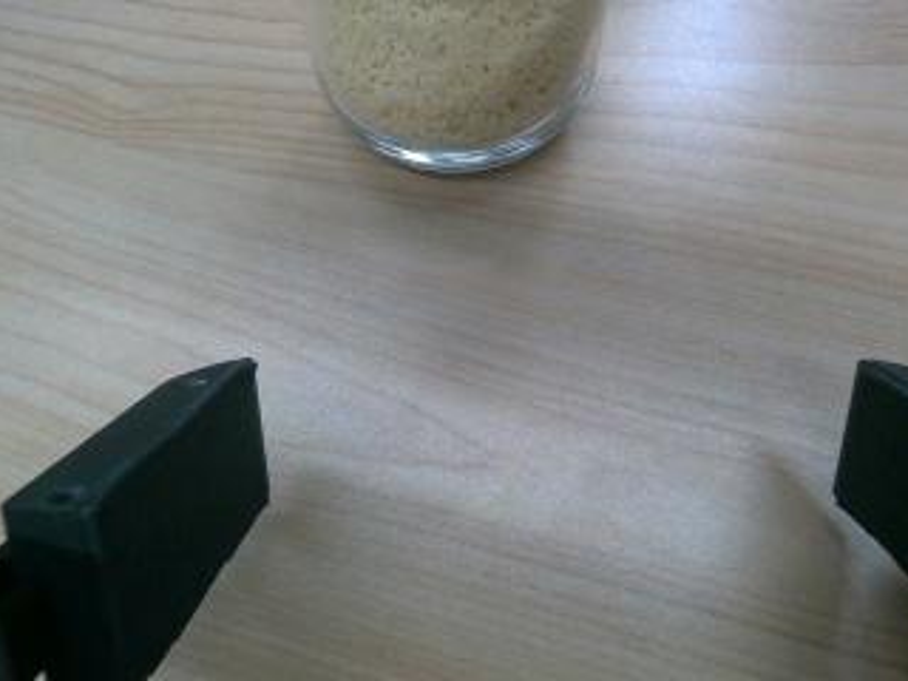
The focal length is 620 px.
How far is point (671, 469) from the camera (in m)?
0.10
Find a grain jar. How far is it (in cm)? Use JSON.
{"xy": [455, 78], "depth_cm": 10.9}
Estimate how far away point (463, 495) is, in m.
0.10
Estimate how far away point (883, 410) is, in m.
0.07
